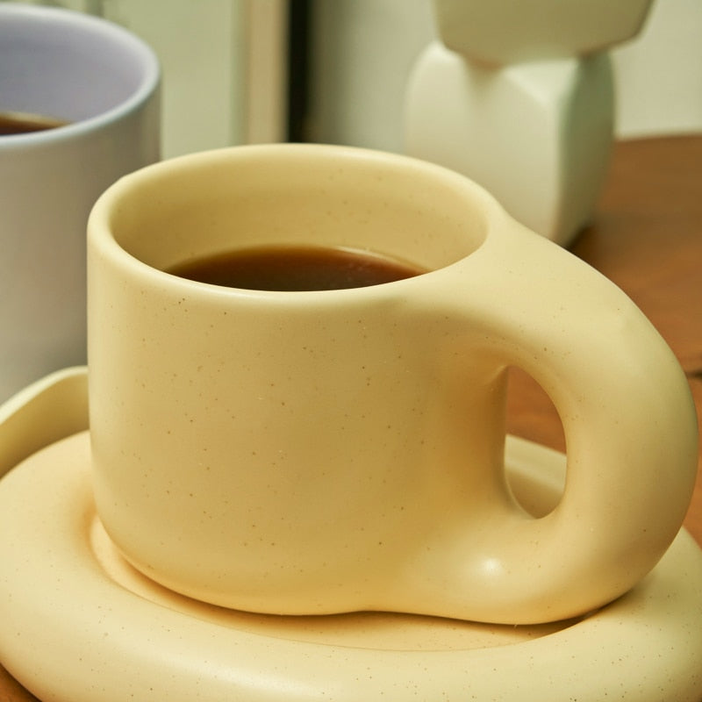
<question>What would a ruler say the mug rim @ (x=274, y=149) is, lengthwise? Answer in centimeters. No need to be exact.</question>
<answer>approximately 9 cm</answer>
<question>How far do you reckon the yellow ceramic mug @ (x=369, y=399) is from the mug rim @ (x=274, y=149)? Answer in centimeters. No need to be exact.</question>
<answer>approximately 8 cm</answer>
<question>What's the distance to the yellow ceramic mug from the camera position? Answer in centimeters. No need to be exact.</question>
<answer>approximately 36 cm</answer>
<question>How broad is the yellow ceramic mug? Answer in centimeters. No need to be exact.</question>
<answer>approximately 12 cm</answer>
